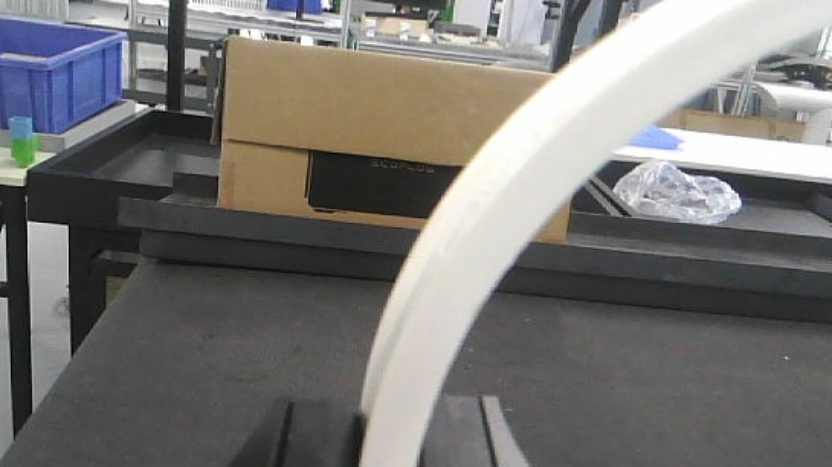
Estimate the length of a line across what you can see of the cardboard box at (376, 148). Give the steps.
True span ~ 21.2 cm
Edge pixels: (368, 224), (387, 55)
Apparent span = sqrt((387 - 368)**2 + (224 - 55)**2) = 170 px
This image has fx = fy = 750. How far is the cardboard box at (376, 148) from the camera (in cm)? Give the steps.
Depth = focal length * true span / apparent span = 750 * 21.2 / 170 = 93.5 cm
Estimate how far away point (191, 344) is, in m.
0.783
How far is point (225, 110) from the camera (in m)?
0.920
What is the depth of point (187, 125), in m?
1.820
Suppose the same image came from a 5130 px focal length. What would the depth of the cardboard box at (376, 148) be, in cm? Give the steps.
Depth = focal length * true span / apparent span = 5130 * 21.2 / 170 = 639.7 cm
